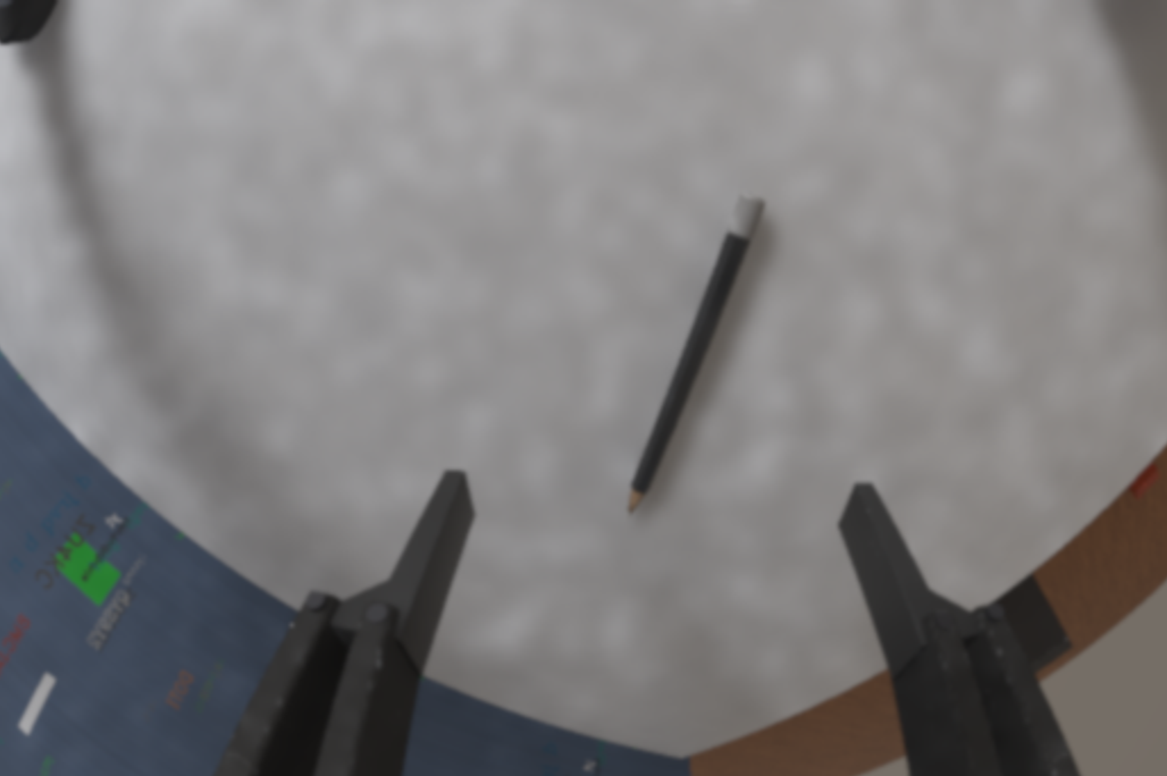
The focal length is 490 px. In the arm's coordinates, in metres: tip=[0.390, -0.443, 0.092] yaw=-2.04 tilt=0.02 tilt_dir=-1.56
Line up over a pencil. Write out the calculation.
Pencil: at (698, 341)
Where the gripper would land: (654, 390)
Error right in the image ≈ 0.012 m
Error up in the image ≈ 0.023 m
Image right, in the arm's axes = (cos(yaw), sin(yaw)) = (cos(-2.04), sin(-2.04)) = (-0.452, -0.892)
Image up, in the arm's axes = (-sin(yaw), cos(yaw)) = (0.892, -0.452)
Move = error right × image right + error up × image up = 0.012 × (-0.452, -0.892) + 0.023 × (0.892, -0.452) = (0.015, -0.021) m
Target = tip + move = (0.390, -0.443) + (0.015, -0.021) = (0.405, -0.464) m
Length of the move = √(0.015² + (-0.021)²) = 0.026 m
Lined up before the move (within 0.02 m)? 0.026 ≥ 0.02, so no
